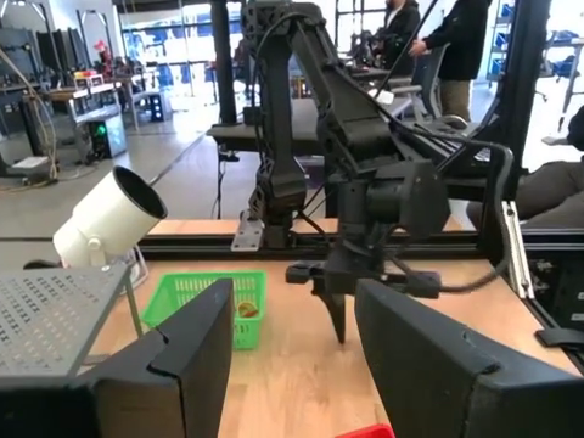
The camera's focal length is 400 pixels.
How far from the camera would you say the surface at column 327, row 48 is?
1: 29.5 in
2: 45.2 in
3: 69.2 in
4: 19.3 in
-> 4
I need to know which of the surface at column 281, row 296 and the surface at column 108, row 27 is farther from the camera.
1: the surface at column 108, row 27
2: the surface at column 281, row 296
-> 1
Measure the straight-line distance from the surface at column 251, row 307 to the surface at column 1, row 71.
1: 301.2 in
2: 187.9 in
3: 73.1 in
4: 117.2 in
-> 2
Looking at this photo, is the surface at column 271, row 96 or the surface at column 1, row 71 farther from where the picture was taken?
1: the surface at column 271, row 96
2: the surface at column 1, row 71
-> 2
